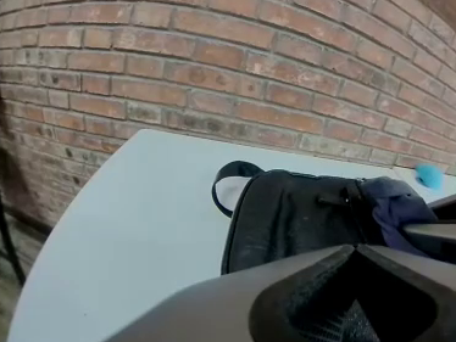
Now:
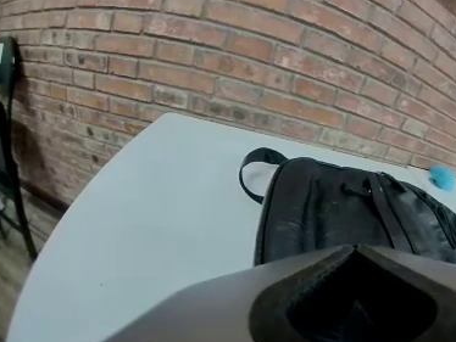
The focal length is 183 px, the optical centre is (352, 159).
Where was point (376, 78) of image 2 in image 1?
[353, 79]
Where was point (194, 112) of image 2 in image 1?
[168, 127]
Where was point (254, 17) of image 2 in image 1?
[222, 24]
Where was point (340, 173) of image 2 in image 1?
[315, 183]
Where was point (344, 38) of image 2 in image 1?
[317, 40]
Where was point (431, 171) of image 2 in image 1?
[417, 169]
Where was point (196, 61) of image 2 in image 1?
[167, 74]
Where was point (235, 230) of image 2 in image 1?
[212, 250]
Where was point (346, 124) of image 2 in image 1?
[326, 129]
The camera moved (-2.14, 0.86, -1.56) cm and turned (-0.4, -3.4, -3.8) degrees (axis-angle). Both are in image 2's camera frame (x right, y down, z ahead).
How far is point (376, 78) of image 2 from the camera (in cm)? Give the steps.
Match in image 1: (353, 79)
Lens distortion: small
Corrected for the turn = (353, 79) rotated by (0.4, 3.4, 3.8) degrees = (369, 78)
Disparity in x = 369 - 376 = -7 px, too small to triangulate
Depth by eye: about 48.7 cm
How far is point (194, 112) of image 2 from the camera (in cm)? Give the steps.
Match in image 1: (168, 127)
Lens distortion: too large to triangulate
Depth by eye: about 39.3 cm
